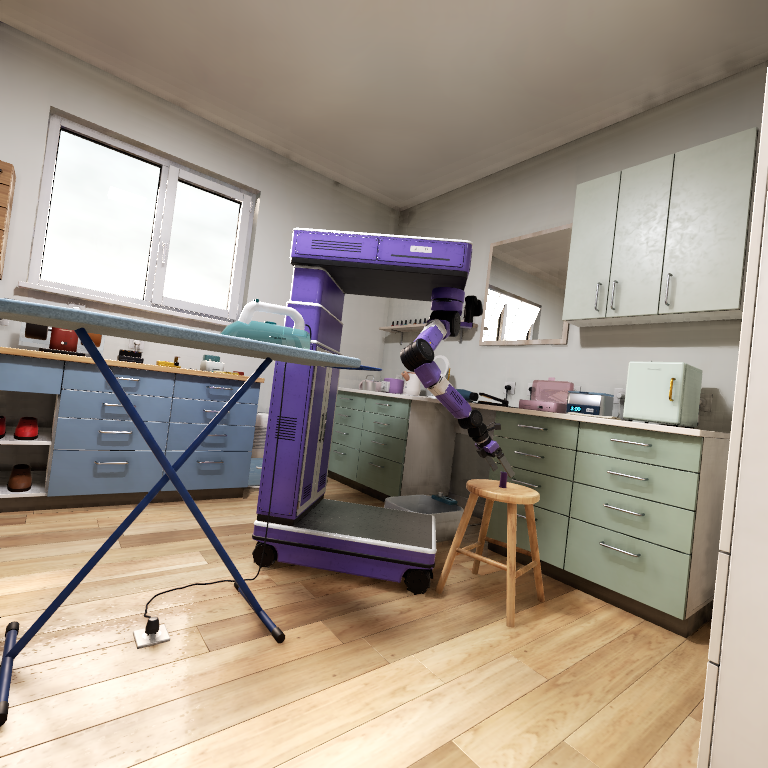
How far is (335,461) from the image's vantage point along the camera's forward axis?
344.0cm

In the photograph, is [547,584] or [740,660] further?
[547,584]

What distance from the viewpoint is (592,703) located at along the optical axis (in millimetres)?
1149

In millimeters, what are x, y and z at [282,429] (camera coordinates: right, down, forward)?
(-418, 187, 1727)

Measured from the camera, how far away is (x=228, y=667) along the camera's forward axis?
1119 millimetres

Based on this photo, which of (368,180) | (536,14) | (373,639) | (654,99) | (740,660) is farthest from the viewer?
(368,180)

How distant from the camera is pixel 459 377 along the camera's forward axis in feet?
10.41

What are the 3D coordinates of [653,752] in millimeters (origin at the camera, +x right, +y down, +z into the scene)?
(644, 881, 1002)

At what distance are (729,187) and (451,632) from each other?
215.3cm

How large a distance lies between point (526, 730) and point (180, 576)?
1251mm

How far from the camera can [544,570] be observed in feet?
6.62

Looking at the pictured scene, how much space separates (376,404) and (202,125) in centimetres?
226.8

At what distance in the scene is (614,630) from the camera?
156.2 centimetres

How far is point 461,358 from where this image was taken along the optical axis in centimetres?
317.7

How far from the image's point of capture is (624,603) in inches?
68.36

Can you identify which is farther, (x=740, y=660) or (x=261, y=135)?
(x=261, y=135)

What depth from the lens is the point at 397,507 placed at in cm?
234.4

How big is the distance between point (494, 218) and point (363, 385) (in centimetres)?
158.5

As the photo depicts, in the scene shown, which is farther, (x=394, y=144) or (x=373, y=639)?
(x=394, y=144)

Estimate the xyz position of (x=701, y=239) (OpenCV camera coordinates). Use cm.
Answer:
(142.2, -64.7, 187.8)

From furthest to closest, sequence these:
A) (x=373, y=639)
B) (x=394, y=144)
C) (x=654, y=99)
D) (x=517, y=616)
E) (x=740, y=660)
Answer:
(x=394, y=144)
(x=654, y=99)
(x=517, y=616)
(x=373, y=639)
(x=740, y=660)

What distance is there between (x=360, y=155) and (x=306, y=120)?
478 mm

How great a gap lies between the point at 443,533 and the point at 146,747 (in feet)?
5.48
